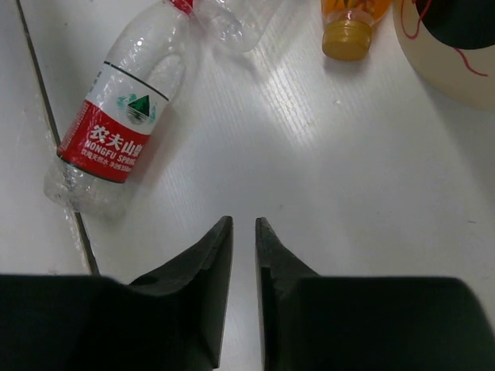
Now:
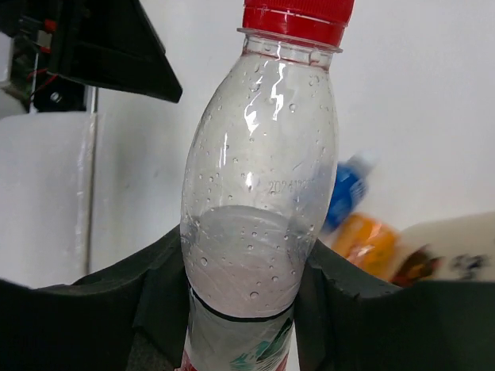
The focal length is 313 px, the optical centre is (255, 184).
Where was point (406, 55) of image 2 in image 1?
out of view
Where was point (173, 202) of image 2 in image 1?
[119, 19]
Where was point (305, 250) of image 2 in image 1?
on the gripper
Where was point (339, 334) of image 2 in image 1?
on the gripper
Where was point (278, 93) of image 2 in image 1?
out of view
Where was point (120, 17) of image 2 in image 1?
out of view
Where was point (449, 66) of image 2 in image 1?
out of view
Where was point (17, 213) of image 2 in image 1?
out of view
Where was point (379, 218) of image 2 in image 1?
out of view
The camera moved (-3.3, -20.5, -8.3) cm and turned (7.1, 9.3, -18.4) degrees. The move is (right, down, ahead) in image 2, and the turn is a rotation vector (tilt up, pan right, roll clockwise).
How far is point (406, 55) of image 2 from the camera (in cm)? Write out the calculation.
In image 1: out of view, so can't triangulate
Depth ≈ 47.1 cm
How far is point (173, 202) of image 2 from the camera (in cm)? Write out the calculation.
In image 1: (119, 19)
Lens distortion: small
Without the rotation = (119, 19) rotated by (-7.1, -9.3, 18.4) degrees = (122, 14)
Shift in y = 14 - 202 = -188 px
Pixels from centre = 14 - 184 = -170 px
Depth = (focal length · move down - pixels from centre · move ahead) / shift = (313 · (-20.5) - (-170) · (-8.3)) / (-188) = (-6416.5 - 1411) / (-188) = -7827.5 / (-188) = 41.6 cm
